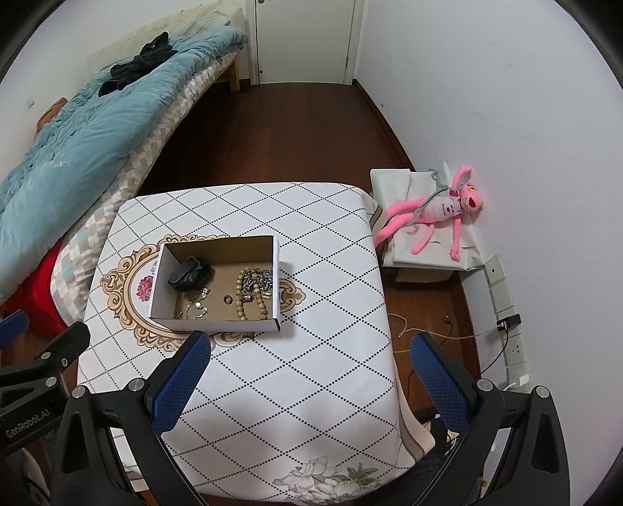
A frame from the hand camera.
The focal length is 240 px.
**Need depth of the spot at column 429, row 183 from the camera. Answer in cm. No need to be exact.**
Its depth is about 81 cm.

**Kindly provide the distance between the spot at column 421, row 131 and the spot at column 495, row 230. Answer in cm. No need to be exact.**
My estimate is 63 cm.

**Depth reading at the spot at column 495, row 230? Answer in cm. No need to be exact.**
Close to 57 cm.

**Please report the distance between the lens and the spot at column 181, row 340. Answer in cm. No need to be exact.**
About 32 cm from the camera.

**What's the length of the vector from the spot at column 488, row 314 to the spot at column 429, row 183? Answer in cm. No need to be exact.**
approx 53 cm

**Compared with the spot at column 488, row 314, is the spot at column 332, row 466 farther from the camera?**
No.

